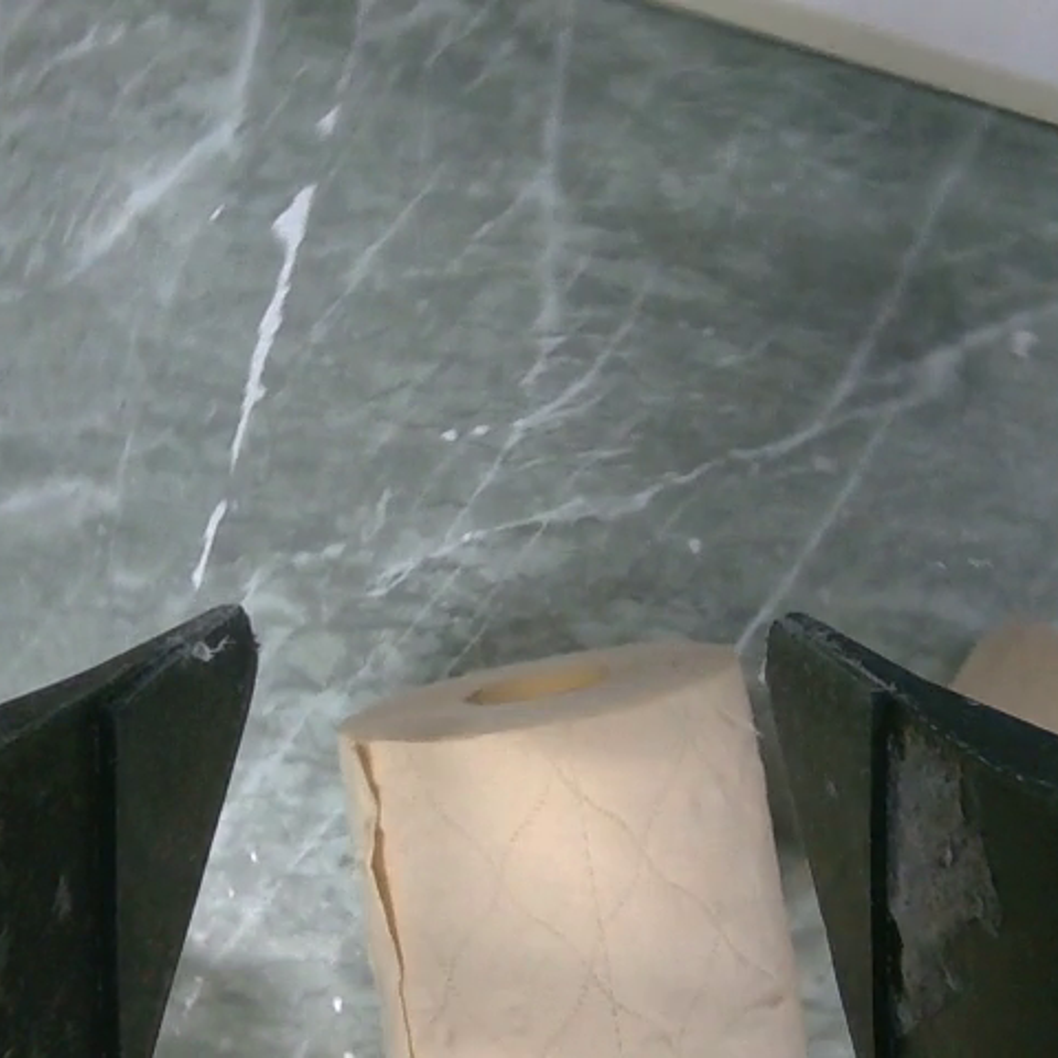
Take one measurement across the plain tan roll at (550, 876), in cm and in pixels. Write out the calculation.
Real size ≈ 10.3 cm
Edges: (367, 905), (772, 843)
Apparent size = √((772 − 367)² + (905 − 843)²) = 410 px
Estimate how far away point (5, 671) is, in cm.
29.1
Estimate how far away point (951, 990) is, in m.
0.08
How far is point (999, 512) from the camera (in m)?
0.31
